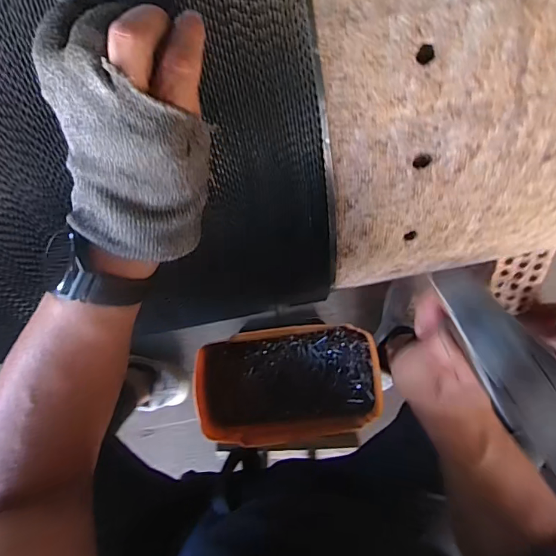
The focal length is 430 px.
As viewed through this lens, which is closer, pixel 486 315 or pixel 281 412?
pixel 486 315

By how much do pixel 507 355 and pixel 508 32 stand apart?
262mm

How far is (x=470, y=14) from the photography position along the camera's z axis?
0.30 metres

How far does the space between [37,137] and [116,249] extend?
0.339ft

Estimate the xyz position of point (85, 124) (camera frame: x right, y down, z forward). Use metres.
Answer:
(-0.104, -0.084, 0.235)

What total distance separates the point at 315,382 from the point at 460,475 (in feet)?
0.68

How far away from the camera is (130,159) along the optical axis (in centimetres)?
24.1

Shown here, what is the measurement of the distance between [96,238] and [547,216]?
422 mm

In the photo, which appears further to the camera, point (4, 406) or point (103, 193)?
point (4, 406)

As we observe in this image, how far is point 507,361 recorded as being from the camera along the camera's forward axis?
167mm

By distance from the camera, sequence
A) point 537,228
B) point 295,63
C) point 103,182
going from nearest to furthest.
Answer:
1. point 103,182
2. point 295,63
3. point 537,228

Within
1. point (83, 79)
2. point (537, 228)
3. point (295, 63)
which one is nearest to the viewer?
point (83, 79)

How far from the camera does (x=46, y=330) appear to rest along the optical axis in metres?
0.30

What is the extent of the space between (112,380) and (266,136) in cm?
22.0

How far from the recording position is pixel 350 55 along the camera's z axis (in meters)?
0.30

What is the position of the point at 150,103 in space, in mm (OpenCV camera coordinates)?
(-66, -91, 226)

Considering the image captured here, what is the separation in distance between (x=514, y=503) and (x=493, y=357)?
26.1 cm

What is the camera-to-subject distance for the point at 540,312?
0.86 m

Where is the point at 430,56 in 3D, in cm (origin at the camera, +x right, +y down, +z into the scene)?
(11.1, -16.1, 30.7)

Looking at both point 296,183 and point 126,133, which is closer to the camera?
point 126,133

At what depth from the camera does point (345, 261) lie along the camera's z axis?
0.44m

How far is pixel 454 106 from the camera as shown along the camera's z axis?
0.33 meters

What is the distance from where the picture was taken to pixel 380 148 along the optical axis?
1.115ft
